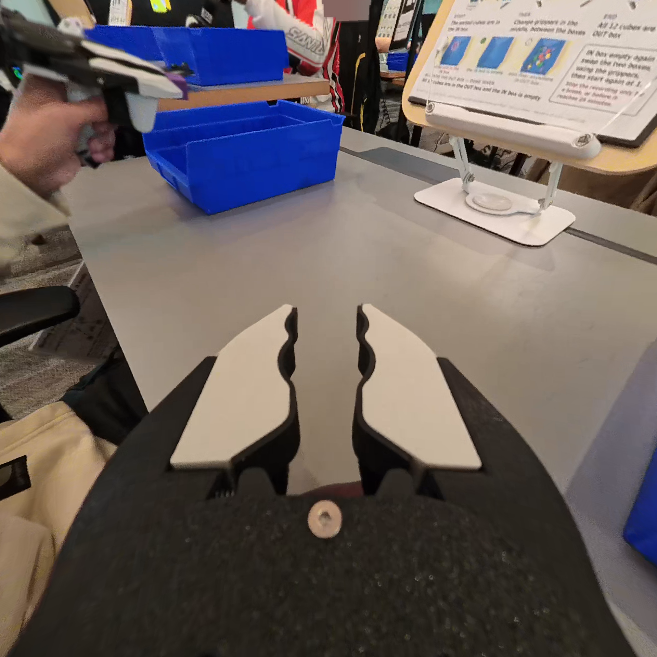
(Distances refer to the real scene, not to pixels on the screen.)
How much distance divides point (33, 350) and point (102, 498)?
738 mm

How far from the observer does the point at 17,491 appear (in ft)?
0.793

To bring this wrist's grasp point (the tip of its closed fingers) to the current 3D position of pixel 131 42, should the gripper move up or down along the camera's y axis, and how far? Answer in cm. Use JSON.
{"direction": "up", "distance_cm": 103.2}

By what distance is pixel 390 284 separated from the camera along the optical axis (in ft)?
1.078

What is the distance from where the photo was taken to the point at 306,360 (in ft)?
0.822

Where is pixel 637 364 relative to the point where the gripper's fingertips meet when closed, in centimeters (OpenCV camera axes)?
(28.5, 4.3, 11.0)

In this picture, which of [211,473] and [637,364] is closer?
[211,473]

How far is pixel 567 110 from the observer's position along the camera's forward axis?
299 mm

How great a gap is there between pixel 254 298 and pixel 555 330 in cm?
31.8

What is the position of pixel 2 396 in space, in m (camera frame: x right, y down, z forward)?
(-1.208, 0.251, 1.023)

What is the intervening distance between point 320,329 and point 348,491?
0.145 metres

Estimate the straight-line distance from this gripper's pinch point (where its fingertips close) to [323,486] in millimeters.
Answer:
120

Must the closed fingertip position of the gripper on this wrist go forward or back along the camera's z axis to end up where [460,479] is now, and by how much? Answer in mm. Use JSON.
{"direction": "back", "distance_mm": 84}

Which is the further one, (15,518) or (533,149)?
(533,149)

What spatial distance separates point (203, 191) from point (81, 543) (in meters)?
0.454

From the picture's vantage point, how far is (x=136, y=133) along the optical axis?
0.678 metres

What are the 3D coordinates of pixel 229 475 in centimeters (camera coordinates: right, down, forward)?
(-2.2, 3.3, 6.2)

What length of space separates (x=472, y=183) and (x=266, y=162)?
0.389 meters

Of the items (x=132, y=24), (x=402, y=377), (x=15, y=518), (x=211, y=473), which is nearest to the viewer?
(x=211, y=473)

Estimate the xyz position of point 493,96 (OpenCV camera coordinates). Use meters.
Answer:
(0.205, -0.288, 0.342)

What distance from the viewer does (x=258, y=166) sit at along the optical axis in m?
0.436

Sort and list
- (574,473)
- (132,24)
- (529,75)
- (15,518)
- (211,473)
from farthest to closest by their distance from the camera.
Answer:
(132,24) > (529,75) > (15,518) > (574,473) > (211,473)

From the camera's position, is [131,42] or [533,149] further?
[131,42]

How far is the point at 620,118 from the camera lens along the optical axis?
0.902 ft

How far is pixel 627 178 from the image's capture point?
1.220 meters

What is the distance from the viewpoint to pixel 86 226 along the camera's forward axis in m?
0.411

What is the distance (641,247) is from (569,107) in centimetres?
24.3
